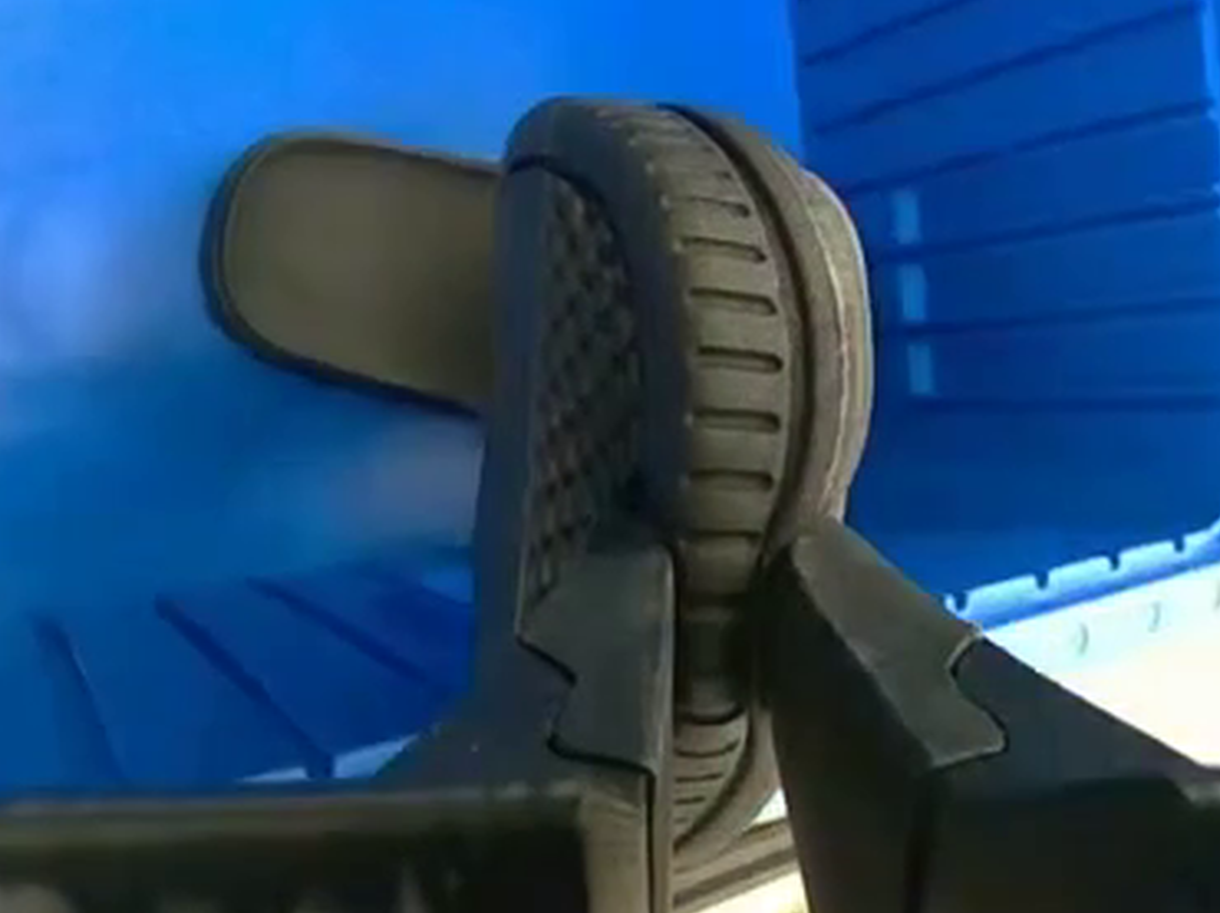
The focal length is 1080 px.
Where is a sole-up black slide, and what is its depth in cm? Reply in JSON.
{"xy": [351, 219], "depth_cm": 35.8}
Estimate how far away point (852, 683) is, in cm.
7.4
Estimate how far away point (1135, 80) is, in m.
0.361
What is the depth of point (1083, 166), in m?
0.379
